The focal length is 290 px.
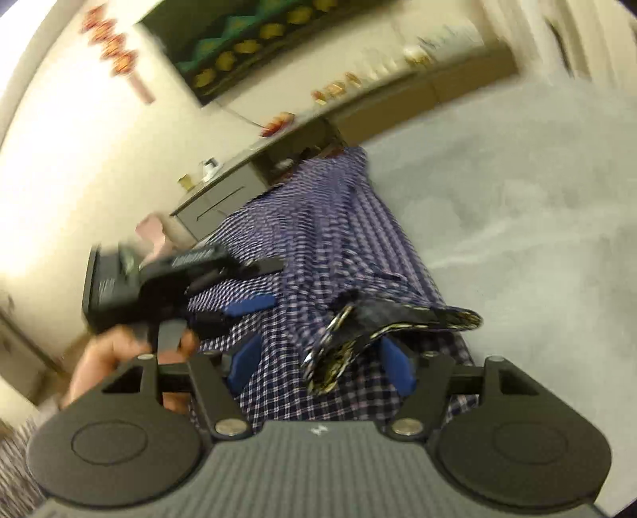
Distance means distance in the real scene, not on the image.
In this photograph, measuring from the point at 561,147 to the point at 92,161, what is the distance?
2645 mm

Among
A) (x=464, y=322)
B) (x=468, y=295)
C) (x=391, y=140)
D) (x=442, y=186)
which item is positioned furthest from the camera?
(x=391, y=140)

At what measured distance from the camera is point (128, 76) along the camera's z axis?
4.578 ft

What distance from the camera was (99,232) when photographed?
6.912 ft

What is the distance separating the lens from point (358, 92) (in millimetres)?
1378

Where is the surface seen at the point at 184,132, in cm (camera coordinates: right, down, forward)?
(-91.5, -92.4, 171.7)

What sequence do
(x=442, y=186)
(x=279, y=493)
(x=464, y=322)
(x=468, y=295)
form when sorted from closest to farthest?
(x=279, y=493)
(x=464, y=322)
(x=468, y=295)
(x=442, y=186)

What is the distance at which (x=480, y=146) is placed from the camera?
0.365 metres

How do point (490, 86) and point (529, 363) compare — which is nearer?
point (529, 363)

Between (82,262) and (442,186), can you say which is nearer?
(442,186)

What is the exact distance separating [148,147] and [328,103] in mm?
1294

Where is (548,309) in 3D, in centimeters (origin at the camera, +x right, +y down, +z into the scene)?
(16.4, 2.9, 16.4)

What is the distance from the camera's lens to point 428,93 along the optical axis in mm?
1315

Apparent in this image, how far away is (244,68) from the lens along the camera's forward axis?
1.414m

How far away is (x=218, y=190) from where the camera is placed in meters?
1.635

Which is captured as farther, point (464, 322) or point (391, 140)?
point (391, 140)

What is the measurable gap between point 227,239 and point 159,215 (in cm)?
188.7

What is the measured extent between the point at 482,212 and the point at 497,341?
5.94 inches

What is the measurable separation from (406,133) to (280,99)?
4.690 ft

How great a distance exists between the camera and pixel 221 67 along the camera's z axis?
54.67 inches

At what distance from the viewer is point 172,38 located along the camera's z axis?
3.988 feet

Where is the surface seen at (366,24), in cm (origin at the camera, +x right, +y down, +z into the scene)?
(28.6, -149.6, 134.1)

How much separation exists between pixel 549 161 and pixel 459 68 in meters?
1.438
